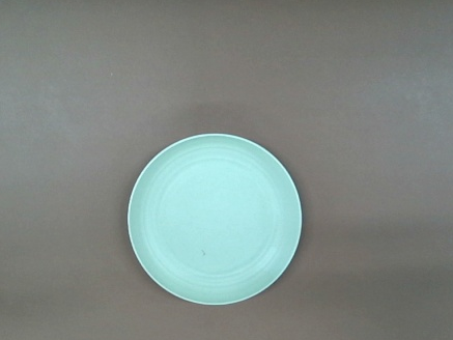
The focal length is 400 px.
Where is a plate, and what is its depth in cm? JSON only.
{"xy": [214, 206], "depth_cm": 53.5}
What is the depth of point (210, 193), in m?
0.533
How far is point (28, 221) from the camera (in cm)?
54.9
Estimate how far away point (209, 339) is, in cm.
56.5
